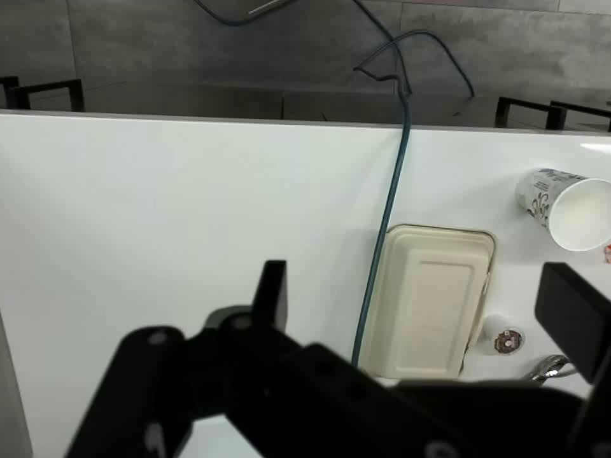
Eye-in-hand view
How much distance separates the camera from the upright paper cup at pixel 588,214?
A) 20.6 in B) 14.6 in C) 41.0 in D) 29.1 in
A)
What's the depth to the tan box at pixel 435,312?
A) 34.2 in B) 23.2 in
B)
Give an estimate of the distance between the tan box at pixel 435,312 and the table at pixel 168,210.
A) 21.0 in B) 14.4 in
B)
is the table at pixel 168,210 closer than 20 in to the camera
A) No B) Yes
A)
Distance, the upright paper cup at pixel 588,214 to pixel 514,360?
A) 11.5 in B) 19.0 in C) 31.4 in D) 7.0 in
A)
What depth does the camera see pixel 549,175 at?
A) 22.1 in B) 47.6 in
A)
